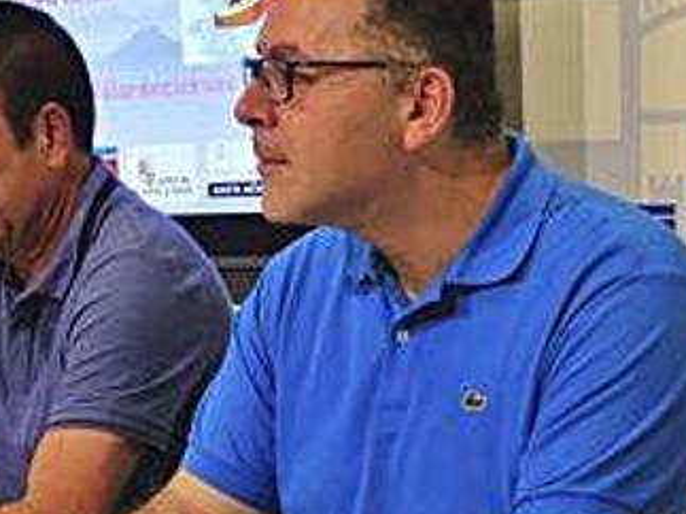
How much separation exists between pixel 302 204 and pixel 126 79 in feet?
5.40

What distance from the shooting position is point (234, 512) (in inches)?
94.0

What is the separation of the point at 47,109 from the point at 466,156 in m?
0.67

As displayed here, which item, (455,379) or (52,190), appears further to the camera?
(52,190)

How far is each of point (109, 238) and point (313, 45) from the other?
525mm

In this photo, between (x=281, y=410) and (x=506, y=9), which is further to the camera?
(x=506, y=9)

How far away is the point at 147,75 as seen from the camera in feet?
12.5

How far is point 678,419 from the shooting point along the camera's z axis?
6.69 ft

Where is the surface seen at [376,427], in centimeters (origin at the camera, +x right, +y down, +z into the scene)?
(3, 17, 223)

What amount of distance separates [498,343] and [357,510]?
0.77 feet

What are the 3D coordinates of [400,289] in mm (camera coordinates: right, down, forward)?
(58, 33, 2269)

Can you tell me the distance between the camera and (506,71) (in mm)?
3374

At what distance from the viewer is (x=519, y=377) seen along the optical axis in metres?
2.12

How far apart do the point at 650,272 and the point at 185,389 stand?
71 cm

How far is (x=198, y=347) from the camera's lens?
2.65m

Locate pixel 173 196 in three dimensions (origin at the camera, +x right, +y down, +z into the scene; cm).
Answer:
(-28, -10, 376)

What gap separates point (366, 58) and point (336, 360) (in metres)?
0.31

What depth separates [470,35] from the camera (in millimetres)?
2292

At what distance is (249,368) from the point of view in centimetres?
239

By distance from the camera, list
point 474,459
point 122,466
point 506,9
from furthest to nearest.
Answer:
point 506,9, point 122,466, point 474,459

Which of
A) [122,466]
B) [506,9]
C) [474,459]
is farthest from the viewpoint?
[506,9]

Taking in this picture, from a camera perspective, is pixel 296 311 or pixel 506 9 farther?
pixel 506 9

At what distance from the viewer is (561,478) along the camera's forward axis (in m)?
2.01
